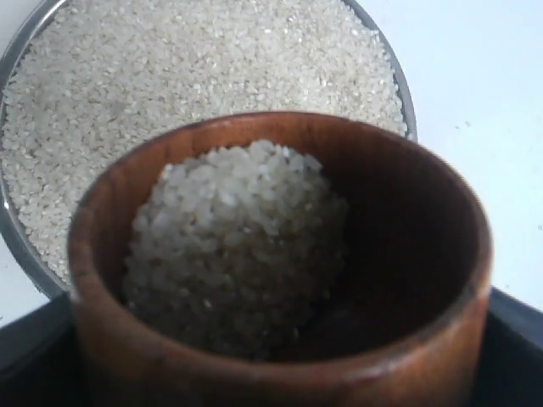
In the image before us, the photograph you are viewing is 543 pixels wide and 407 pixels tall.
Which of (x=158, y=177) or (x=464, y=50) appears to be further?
(x=464, y=50)

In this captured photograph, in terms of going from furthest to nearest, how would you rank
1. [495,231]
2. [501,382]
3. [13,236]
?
1. [495,231]
2. [13,236]
3. [501,382]

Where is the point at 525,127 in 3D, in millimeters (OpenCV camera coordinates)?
(174, -40, 289)

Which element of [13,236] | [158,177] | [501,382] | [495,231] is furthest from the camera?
[495,231]

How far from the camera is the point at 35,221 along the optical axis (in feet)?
0.725

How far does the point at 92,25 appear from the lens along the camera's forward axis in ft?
0.759

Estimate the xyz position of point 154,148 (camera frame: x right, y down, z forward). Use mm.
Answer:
(-27, -9, 97)

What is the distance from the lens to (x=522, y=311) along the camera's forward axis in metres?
0.080

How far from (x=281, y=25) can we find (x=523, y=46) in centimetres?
17.8

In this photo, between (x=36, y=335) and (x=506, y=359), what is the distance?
8.4 centimetres

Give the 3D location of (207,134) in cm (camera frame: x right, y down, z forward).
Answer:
(-1.6, -1.3, 10.5)

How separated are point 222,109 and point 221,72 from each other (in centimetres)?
2.1

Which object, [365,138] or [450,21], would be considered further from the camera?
[450,21]

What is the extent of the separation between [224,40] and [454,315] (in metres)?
0.206

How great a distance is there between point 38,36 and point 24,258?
118 millimetres

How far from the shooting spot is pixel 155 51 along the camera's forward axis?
0.226 m

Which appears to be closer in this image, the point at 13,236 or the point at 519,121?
the point at 13,236

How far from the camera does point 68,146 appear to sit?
0.747ft

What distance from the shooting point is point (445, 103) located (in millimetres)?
284

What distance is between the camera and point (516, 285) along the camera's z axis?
10.96 inches

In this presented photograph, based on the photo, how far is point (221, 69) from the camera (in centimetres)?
23.1

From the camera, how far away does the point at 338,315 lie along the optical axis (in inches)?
4.51

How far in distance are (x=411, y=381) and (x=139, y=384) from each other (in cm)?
3.9
